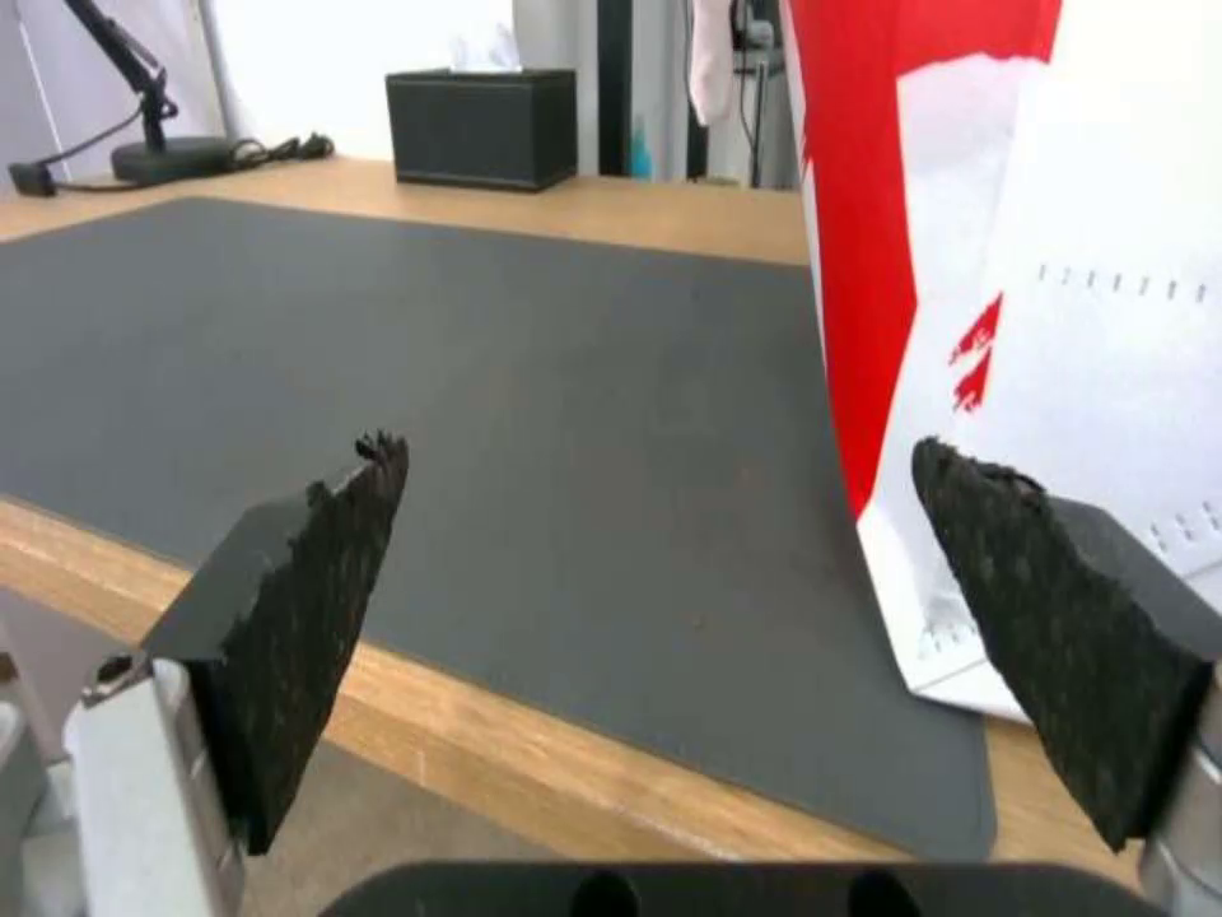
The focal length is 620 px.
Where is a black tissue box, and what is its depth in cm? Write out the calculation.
Pixel: (465, 129)
Edges: (391, 130), (575, 130)
Apparent size = 575 - 391 = 184 px
Physical size ≈ 22.9 cm
Depth = focal length · physical size / apparent size = 620 · 22.9 / 184 = 77.2 cm
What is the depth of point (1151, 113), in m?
0.144
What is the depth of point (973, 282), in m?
0.170
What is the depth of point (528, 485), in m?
0.288
